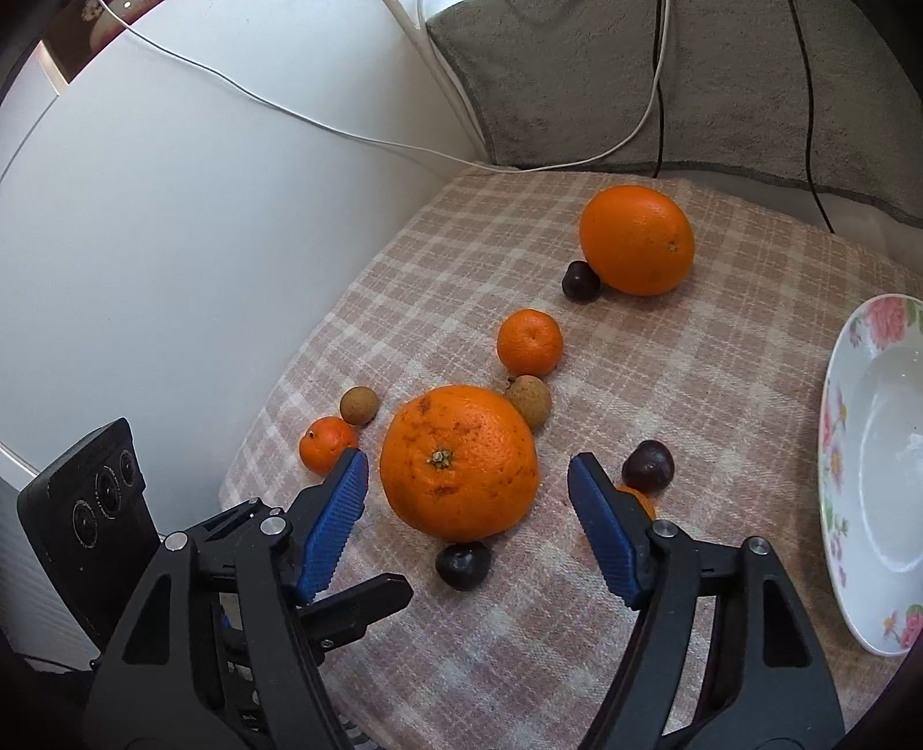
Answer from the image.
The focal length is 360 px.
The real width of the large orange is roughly 68 millimeters.
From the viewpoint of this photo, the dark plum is 137 millimeters away.
